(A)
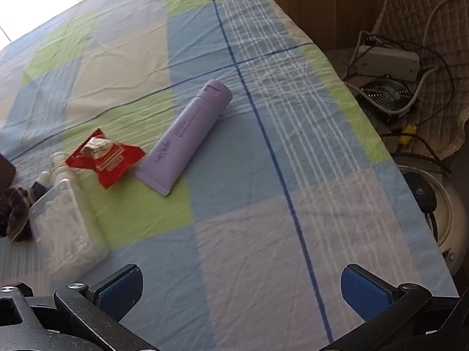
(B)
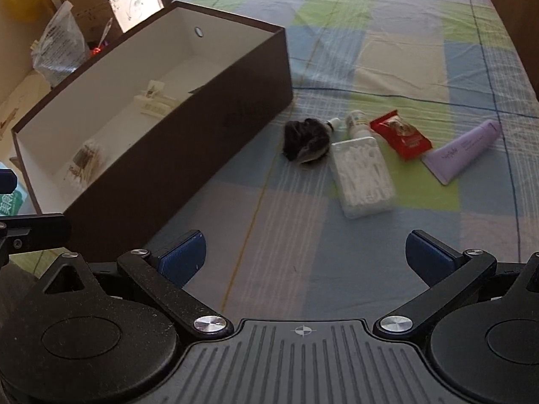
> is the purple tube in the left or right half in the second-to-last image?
Left
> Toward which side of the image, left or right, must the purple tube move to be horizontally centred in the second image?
Left
